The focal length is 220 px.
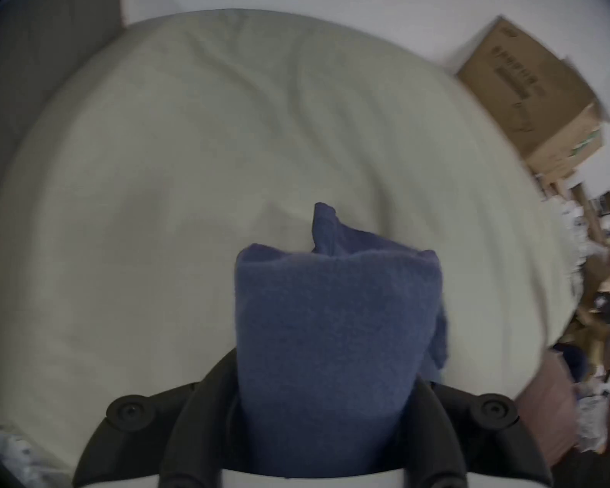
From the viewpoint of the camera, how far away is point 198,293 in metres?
0.17

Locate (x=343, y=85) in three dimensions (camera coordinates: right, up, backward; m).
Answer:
(0.069, 0.291, -0.329)

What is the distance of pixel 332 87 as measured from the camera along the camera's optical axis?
317mm

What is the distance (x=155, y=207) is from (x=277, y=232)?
0.13m

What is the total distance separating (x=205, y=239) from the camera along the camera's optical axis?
0.19 metres

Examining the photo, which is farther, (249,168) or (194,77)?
(194,77)

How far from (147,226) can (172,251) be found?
40mm

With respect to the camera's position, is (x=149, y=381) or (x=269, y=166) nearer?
(x=149, y=381)

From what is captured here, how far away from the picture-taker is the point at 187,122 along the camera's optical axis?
22.5 cm

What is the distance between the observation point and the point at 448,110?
1.433 ft

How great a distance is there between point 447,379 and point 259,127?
1.218ft

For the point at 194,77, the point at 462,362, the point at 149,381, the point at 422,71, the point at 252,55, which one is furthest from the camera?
the point at 422,71

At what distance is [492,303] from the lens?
23.3cm

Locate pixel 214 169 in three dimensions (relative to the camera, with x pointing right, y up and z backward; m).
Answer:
(-0.096, 0.079, -0.212)

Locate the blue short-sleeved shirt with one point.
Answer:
(336, 342)

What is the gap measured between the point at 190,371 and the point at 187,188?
0.17 meters

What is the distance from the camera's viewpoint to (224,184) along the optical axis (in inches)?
8.20

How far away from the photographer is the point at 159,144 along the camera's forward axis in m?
0.21
